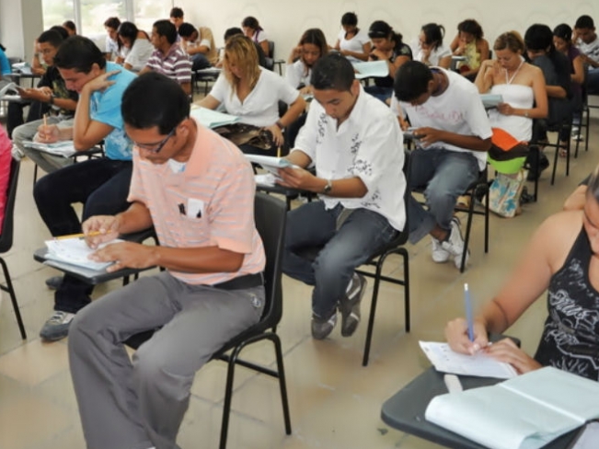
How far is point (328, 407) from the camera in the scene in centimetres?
261

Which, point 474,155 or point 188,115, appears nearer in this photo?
point 188,115

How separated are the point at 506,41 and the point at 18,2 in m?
6.20

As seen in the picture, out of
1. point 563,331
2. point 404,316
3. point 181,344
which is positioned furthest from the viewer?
point 404,316

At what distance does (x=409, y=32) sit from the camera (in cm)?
937

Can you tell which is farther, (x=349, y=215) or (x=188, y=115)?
(x=349, y=215)

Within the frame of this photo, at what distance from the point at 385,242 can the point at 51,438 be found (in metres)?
1.43

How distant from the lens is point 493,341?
1.58 m

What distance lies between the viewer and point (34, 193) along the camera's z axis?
3.30 metres

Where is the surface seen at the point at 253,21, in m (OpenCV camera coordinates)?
(-0.61, -2.69, 9.72)

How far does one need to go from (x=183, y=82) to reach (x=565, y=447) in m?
5.01

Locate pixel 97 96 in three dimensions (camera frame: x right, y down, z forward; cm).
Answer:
(-93, -59, 332)

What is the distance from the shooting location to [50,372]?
2784mm

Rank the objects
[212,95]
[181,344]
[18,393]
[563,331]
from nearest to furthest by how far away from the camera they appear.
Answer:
[563,331]
[181,344]
[18,393]
[212,95]

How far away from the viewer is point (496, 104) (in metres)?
4.53

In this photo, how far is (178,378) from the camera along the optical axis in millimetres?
1905

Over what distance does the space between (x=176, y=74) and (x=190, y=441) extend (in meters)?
4.12

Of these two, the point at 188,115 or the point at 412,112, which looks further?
the point at 412,112

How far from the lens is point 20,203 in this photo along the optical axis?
16.4 feet

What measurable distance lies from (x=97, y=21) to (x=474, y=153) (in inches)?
315

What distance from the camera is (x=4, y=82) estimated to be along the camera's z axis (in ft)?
23.6

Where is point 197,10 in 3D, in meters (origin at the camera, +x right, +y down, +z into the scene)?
(-1.57, -3.29, 11.24)

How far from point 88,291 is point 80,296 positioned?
3.7 inches
